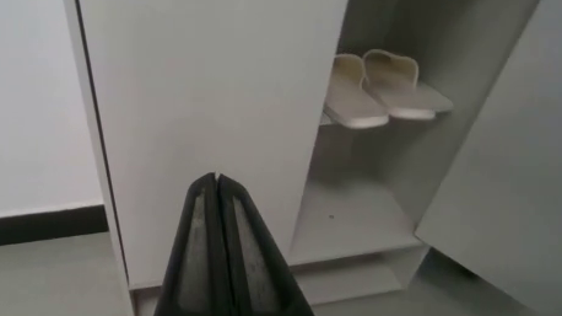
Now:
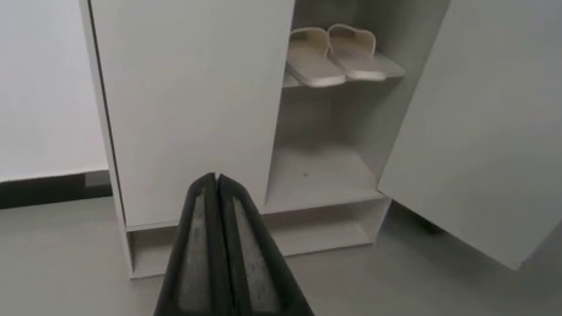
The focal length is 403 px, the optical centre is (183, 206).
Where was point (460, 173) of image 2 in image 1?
[524, 230]
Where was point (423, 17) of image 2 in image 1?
[482, 45]
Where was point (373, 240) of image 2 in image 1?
[406, 287]
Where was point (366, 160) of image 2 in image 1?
[402, 203]
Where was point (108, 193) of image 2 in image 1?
[105, 228]
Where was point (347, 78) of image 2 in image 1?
[390, 117]
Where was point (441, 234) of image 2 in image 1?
[482, 280]
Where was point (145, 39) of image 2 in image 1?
[151, 82]
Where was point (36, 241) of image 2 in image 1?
[26, 287]
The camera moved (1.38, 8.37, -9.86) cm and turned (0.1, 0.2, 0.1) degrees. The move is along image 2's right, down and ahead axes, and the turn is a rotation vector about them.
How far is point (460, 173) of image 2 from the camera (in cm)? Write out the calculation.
Same point in image 1: (524, 230)
Lens distortion: small
With the camera's turn undone = (524, 230) rotated by (-0.1, -0.2, -0.1) degrees = (522, 230)
Parallax in x = 522 - 460 = 62 px
Pixels from centre = 522 - 183 = 339 px
Depth = (focal length · move right - pixels from centre · move ahead) / parallax = (403 · 1.38 - 339 · (-9.86)) / 62 = (556.14 - (-3342.54)) / 62 = 3898.68 / 62 = 62.9 cm
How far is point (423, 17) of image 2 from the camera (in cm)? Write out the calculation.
Same point in image 1: (482, 45)
Lens distortion: small
With the camera's turn undone = (482, 45) rotated by (-0.1, -0.2, -0.1) degrees = (479, 46)
Parallax in x = 479 - 423 = 56 px
Pixels from centre = 479 - 183 = 296 px
Depth = (focal length · move right - pixels from centre · move ahead) / parallax = (403 · 1.38 - 296 · (-9.86)) / 56 = (556.14 - (-2918.56)) / 56 = 3474.7 / 56 = 62.0 cm
